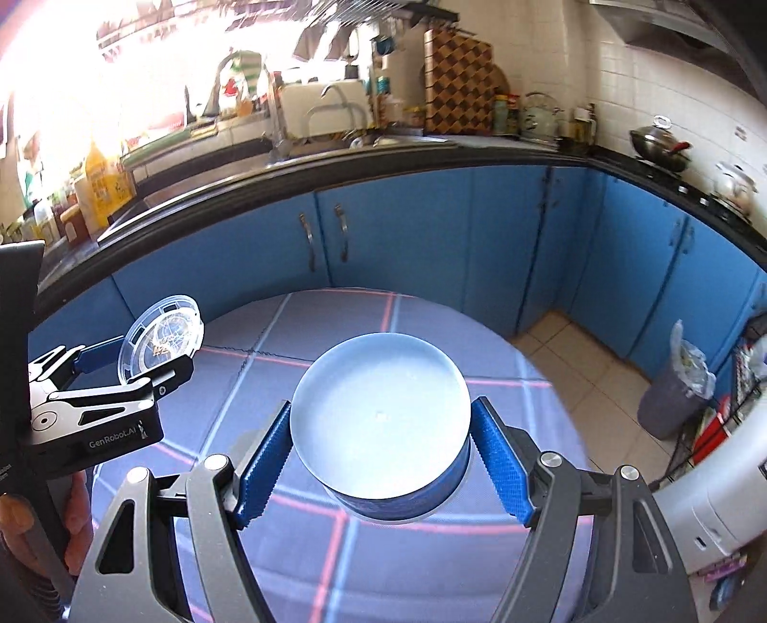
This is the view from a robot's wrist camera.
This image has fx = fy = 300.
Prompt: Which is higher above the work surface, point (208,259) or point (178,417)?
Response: Point (208,259) is higher.

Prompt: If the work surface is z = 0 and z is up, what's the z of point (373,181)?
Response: Its height is 13.1 centimeters.

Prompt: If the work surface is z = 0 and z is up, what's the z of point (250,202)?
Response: Its height is 15.1 centimeters.

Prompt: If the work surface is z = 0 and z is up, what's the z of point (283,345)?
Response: Its height is 0.0 centimeters.

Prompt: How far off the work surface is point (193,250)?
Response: Its height is 11.1 centimeters.

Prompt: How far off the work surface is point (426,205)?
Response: It's 5.8 centimeters up.

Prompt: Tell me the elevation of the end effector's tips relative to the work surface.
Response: The tips are 14.6 centimeters up.

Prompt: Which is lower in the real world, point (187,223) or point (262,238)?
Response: It's point (262,238).

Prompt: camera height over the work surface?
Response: The camera is at 25.9 centimeters.

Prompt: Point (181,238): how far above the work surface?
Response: Its height is 13.8 centimeters.

